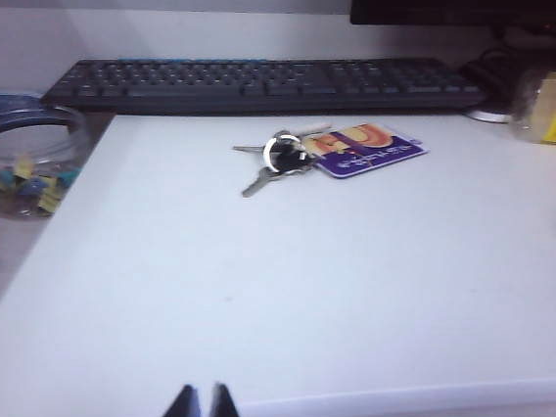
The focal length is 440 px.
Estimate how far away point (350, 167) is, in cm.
36.0
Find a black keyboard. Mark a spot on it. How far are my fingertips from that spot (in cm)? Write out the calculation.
Where the fingertips would meet: pixel (207, 397), depth ≈ 9.5 cm
Black keyboard: pixel (123, 86), depth ≈ 45.0 cm
Ahead = object depth - fingertip depth = 45.0 - 9.5 = 35.5 cm
Right of the fingertips ≈ -11.9 cm
Down from the fingertips ≈ -17.2 cm
Total distance = √(ahead² + right² + down²) = √(35.5² + (-11.9)² + (-17.2)²) = 41.2 cm
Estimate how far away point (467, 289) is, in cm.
25.4
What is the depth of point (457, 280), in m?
0.259
